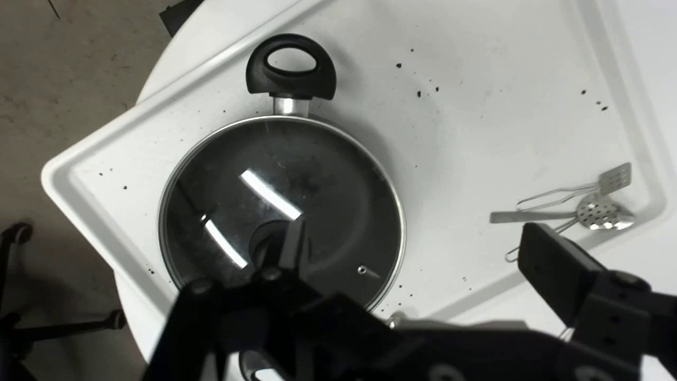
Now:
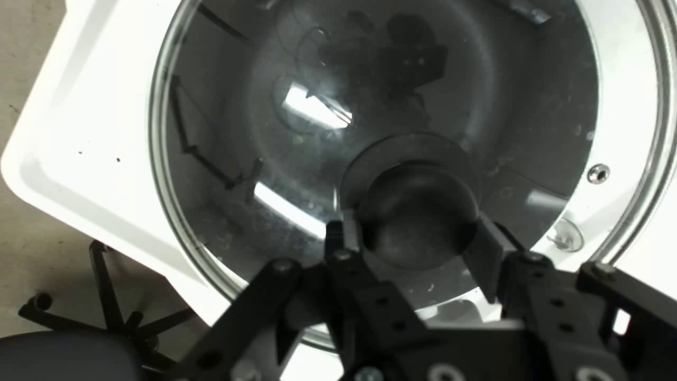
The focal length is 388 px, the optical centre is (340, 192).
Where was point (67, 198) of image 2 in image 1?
[76, 202]
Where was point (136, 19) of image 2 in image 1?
[184, 112]
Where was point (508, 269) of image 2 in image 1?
on the gripper
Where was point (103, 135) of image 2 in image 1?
[124, 169]
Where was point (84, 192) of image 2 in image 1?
[89, 201]
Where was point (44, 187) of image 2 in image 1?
[64, 190]
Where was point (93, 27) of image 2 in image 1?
[155, 109]
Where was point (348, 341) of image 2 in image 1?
on the gripper
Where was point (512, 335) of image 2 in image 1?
on the gripper
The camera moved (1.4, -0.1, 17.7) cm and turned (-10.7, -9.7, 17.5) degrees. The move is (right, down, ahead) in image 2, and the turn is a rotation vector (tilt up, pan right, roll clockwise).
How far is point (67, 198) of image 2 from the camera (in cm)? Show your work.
Same point in image 1: (76, 202)
Lens distortion: small
Without the rotation = (76, 202) rotated by (10.7, 9.7, -17.5) degrees = (166, 195)
Shift in x = 166 - 67 = 99 px
Pixels from centre = 166 - 340 = -174 px
Depth = (focal length * move right - pixels from centre * move ahead) / shift = (388 * 1.4 - (-174) * 17.7) / 99 = (543.2 - (-3079.8)) / 99 = 3623 / 99 = 36.6 cm
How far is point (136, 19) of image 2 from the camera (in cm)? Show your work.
Same point in image 1: (184, 112)
Lens distortion: small
Without the rotation = (184, 112) rotated by (10.7, 9.7, -17.5) degrees = (223, 82)
Shift in x = 223 - 136 = 87 px
Pixels from centre = 223 - 340 = -117 px
Depth = (focal length * move right - pixels from centre * move ahead) / shift = (388 * 1.4 - (-117) * 17.7) / 87 = (543.2 - (-2070.9)) / 87 = 2614.1 / 87 = 30.0 cm
